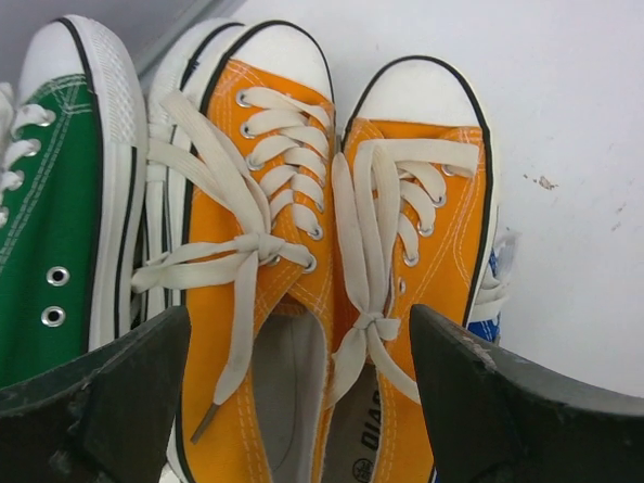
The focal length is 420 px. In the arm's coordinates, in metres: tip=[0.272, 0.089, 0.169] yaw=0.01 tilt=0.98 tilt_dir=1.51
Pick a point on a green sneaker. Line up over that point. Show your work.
Green sneaker: at (52, 246)
Where the gripper would land: (288, 311)
Offset right in the image: about -0.102 m
Offset up in the image: about 0.029 m
Image right, in the arm's axes = (cos(yaw), sin(yaw)) = (cos(0.01), sin(0.01)) = (1.000, 0.010)
Image up, in the arm's axes = (-sin(yaw), cos(yaw)) = (-0.010, 1.000)
Move = offset right * image right + offset up * image up = -0.102 * (1.000, 0.010) + 0.029 * (-0.010, 1.000) = (-0.102, 0.028) m
New position = tip + move = (0.272, 0.089) + (-0.102, 0.028) = (0.170, 0.117) m
Length of the move = sqrt((-0.102)^2 + 0.028^2) = 0.106 m
Lined up to begin with (within 0.02 m)? 0.106 >= 0.02, so no
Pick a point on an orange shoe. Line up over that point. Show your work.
Orange shoe: at (416, 205)
Where the gripper would land: (288, 311)
Offset right in the image: about 0.060 m
Offset up in the image: about 0.048 m
Image right, in the arm's axes = (cos(yaw), sin(yaw)) = (cos(0.01), sin(0.01)) = (1.000, 0.010)
Image up, in the arm's axes = (-sin(yaw), cos(yaw)) = (-0.010, 1.000)
Move = offset right * image right + offset up * image up = 0.060 * (1.000, 0.010) + 0.048 * (-0.010, 1.000) = (0.060, 0.049) m
New position = tip + move = (0.272, 0.089) + (0.060, 0.049) = (0.332, 0.138) m
Length of the move = sqrt(0.060^2 + 0.049^2) = 0.077 m
Lined up to begin with (within 0.02 m)? 0.077 >= 0.02, so no
